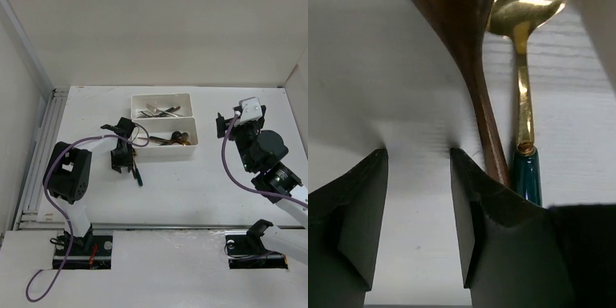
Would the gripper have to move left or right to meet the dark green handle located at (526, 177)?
right

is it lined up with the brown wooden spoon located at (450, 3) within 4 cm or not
no

